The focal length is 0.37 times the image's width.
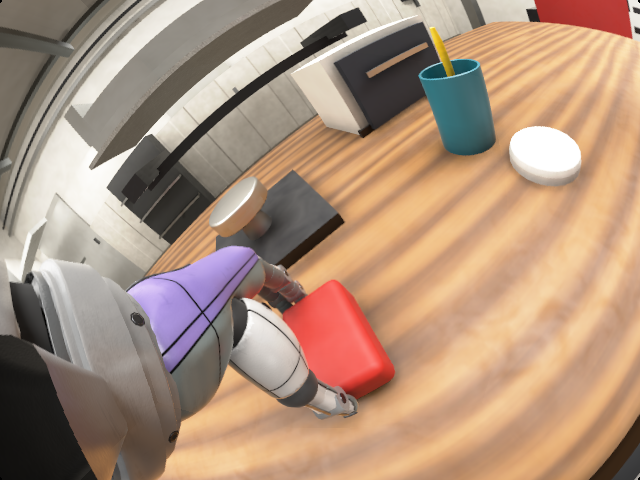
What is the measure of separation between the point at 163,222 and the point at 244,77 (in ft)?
8.24

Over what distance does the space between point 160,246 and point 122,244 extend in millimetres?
795

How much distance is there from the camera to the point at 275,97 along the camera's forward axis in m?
3.23

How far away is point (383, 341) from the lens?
17.3 centimetres

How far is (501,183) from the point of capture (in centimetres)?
19.1

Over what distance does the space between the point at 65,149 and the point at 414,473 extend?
5017 mm

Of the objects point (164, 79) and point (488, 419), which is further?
point (164, 79)

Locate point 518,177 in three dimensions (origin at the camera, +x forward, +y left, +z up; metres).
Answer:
(0.182, -0.204, 0.064)

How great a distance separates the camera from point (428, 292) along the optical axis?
6.99 inches

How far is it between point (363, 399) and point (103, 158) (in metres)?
2.19

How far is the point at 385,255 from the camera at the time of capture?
0.23 meters

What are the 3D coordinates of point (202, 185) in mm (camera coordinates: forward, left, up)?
(3413, 1856, 861)

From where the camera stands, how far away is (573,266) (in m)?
0.11

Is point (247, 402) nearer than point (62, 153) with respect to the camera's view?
Yes

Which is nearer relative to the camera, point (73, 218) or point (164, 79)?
point (164, 79)

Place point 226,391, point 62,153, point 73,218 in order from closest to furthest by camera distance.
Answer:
point 226,391 < point 62,153 < point 73,218

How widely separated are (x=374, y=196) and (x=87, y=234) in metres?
5.08

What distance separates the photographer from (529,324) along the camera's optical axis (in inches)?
4.48

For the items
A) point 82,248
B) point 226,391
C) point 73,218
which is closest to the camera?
point 226,391

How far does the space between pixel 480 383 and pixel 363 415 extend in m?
0.09

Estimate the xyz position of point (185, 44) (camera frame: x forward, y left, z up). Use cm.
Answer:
(109.9, 94.8, 137.7)

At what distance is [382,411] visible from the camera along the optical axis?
0.14 m

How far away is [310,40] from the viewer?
74.40 inches
